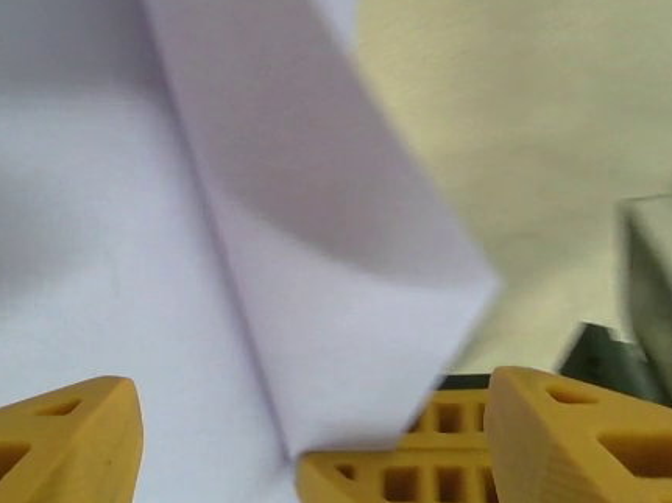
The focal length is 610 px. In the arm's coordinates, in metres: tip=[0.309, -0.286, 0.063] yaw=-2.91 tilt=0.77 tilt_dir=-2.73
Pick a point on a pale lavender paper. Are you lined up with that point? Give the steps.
Pale lavender paper: at (67, 265)
Spot straight below the gripper: (145, 283)
Error right in the image ≈ -0.015 m
Error up in the image ≈ 0.010 m
Image right, in the arm's axes = (cos(yaw), sin(yaw)) = (cos(-2.91), sin(-2.91)) = (-0.973, -0.230)
Image up, in the arm's axes = (-sin(yaw), cos(yaw)) = (0.230, -0.973)
Move = error right × image right + error up × image up = -0.015 × (-0.973, -0.230) + 0.010 × (0.230, -0.973) = (0.017, -0.006) m
Goal = tip + move = (0.309, -0.286) + (0.017, -0.006) = (0.326, -0.292) m
Distance to move = √(0.017² + (-0.006)²) = 0.018 m
Lined up (within 0.02 m)? 0.018 < 0.02, so yes
